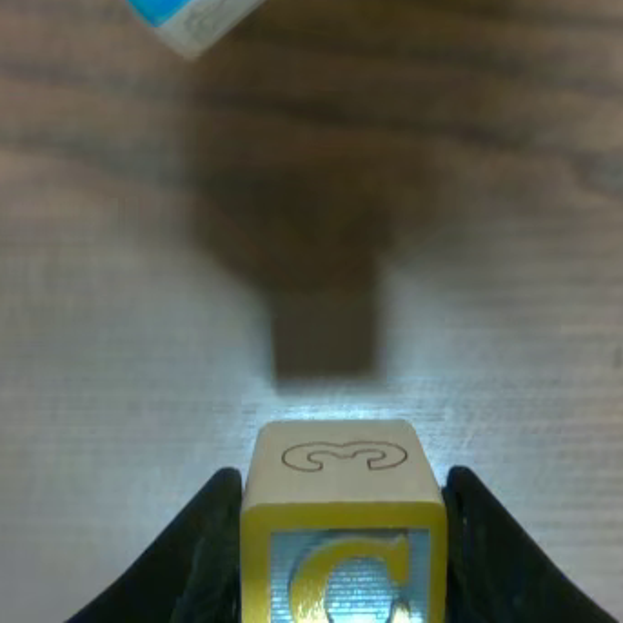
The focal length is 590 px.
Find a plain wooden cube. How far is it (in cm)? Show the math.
Pixel: (342, 516)
Edges: (242, 522), (445, 522)
Size in pixels = 445 - 242 = 203 px
Real size ≈ 2.7 cm
Depth = focal length × real size / size in pixels = 590 × 2.7 / 203 = 7.8 cm
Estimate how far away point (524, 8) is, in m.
0.125
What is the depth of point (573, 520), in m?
0.152
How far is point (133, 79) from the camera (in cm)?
12.5
